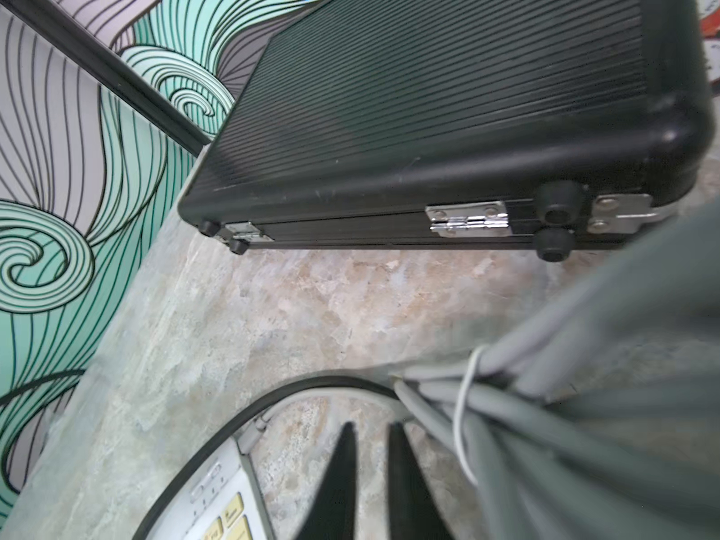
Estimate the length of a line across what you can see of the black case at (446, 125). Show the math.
True span: about 29.6 cm
Endpoints: (223, 126), (713, 125)
Span in pixels = sqrt((713 - 223)^2 + (126 - 125)^2) = 490 px
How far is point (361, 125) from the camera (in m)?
0.158
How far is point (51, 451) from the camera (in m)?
0.317
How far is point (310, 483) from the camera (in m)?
0.157
